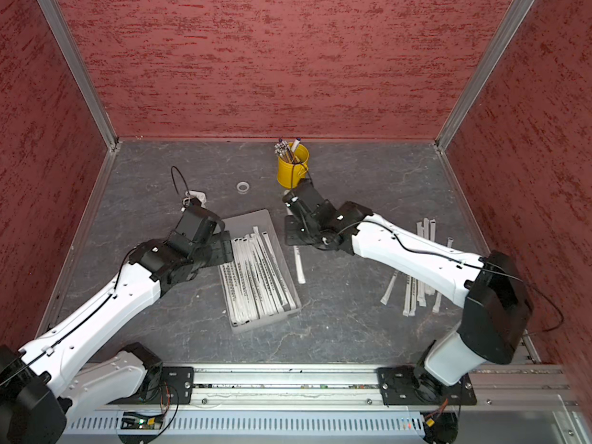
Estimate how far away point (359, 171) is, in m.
1.151
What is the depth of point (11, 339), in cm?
77.8
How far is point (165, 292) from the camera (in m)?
0.557
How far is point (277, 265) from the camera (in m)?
0.931
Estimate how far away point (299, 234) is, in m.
0.737
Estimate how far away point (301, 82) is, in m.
1.078
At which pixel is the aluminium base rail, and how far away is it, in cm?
(500, 385), 77.3 cm
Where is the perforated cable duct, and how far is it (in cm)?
(103, 426), 71.4 cm
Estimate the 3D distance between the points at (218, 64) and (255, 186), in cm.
39.1
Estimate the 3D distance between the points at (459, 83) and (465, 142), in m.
0.197
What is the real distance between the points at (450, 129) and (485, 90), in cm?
19.1
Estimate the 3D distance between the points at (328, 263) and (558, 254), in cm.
52.2
